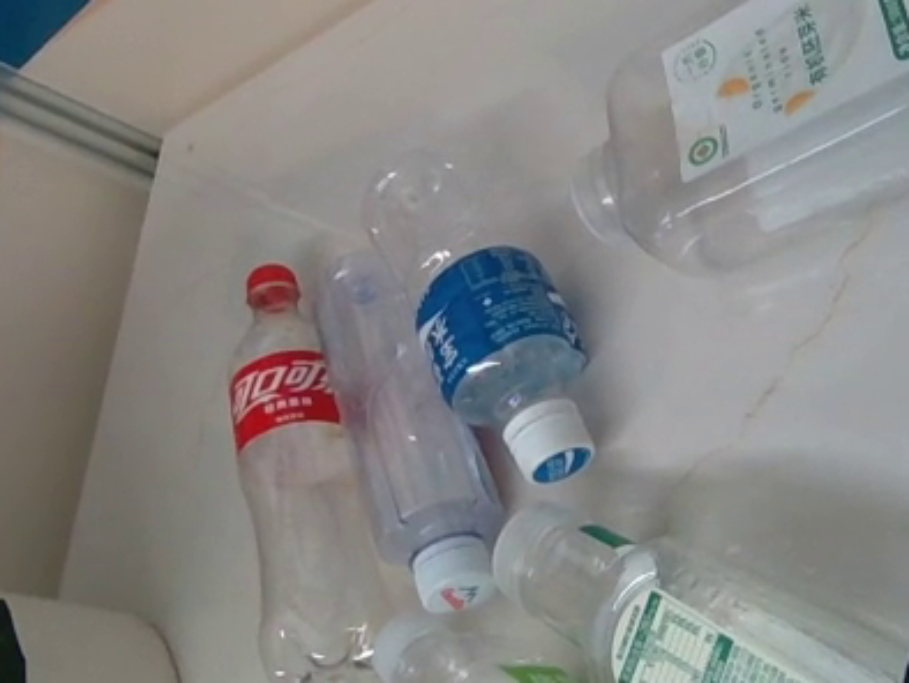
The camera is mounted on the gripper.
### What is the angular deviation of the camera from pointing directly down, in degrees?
50°

